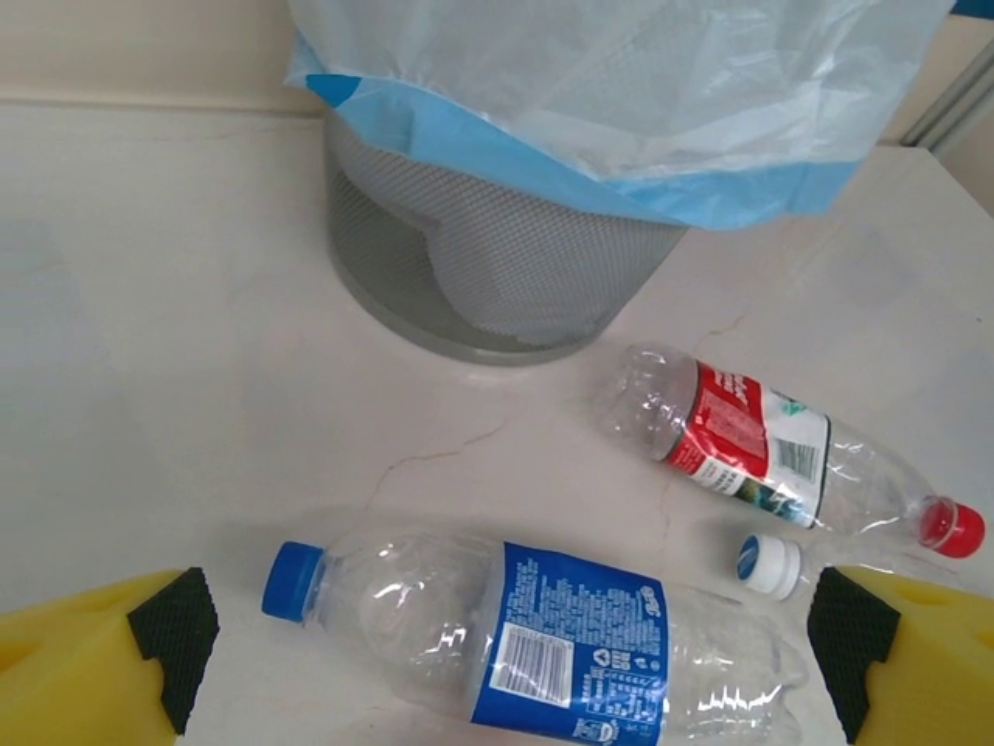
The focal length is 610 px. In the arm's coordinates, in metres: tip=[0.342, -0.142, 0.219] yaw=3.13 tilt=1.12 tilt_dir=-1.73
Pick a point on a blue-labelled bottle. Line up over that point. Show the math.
Blue-labelled bottle: at (575, 645)
Going straight down, the gripper lands: below the picture
Offset right in the picture: about 0.076 m
Offset up in the picture: about 0.034 m
Picture right, in the arm's axes = (cos(yaw), sin(yaw)) = (cos(3.13), sin(3.13)) = (-1.000, 0.012)
Picture up, in the arm's axes = (-sin(yaw), cos(yaw)) = (-0.012, -1.000)
Move = offset right * picture right + offset up * picture up = 0.076 * (-1.000, 0.012) + 0.034 * (-0.012, -1.000) = (-0.076, -0.033) m
New position = tip + move = (0.342, -0.142) + (-0.076, -0.033) = (0.266, -0.175) m
Length of the move = sqrt((-0.076)^2 + (-0.033)^2) = 0.083 m
Already lined up (within 0.02 m)? 0.083 >= 0.02, so no
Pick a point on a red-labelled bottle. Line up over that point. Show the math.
Red-labelled bottle: at (730, 435)
Going straight down, the gripper lands: below the picture
Offset right in the picture: about 0.174 m
Offset up in the picture: about 0.146 m
Picture right, in the arm's axes = (cos(yaw), sin(yaw)) = (cos(3.13), sin(3.13)) = (-1.000, 0.012)
Picture up, in the arm's axes = (-sin(yaw), cos(yaw)) = (-0.012, -1.000)
Move = offset right * picture right + offset up * picture up = 0.174 * (-1.000, 0.012) + 0.146 * (-0.012, -1.000) = (-0.176, -0.144) m
New position = tip + move = (0.342, -0.142) + (-0.176, -0.144) = (0.166, -0.286) m
Length of the move = sqrt((-0.176)^2 + (-0.144)^2) = 0.227 m
Already lined up (within 0.02 m)? 0.227 >= 0.02, so no
